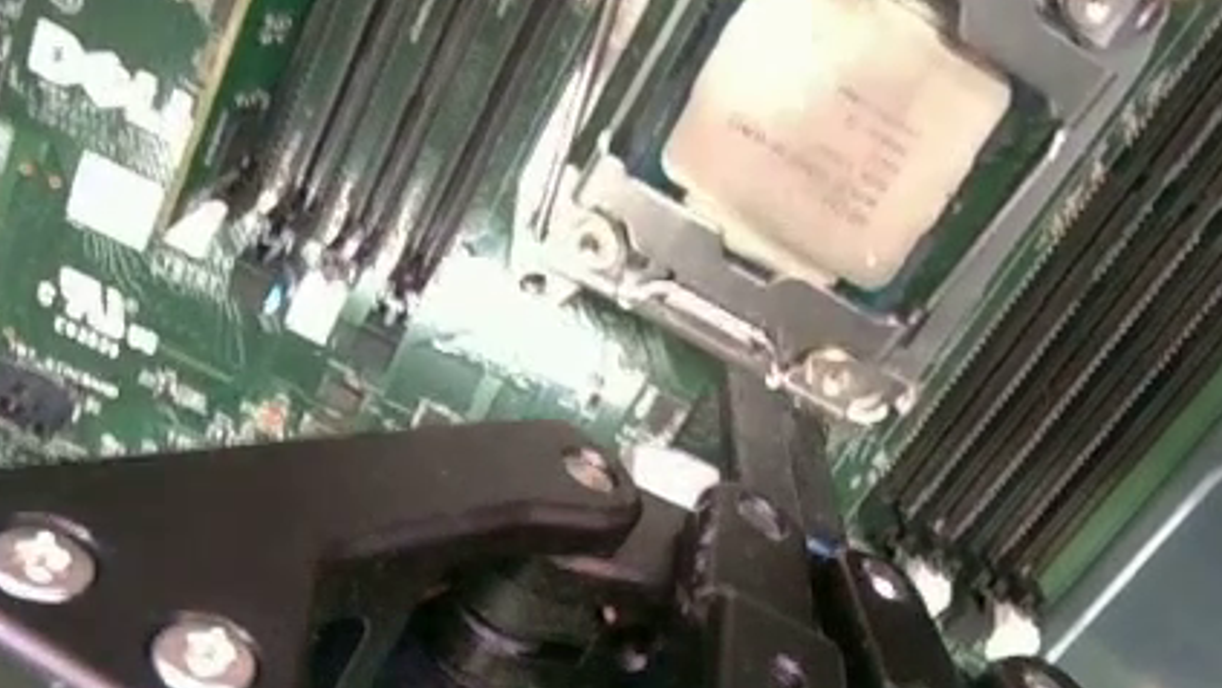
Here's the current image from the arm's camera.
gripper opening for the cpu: 4cm
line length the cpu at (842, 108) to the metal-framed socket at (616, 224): 4cm
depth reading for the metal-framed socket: 19cm
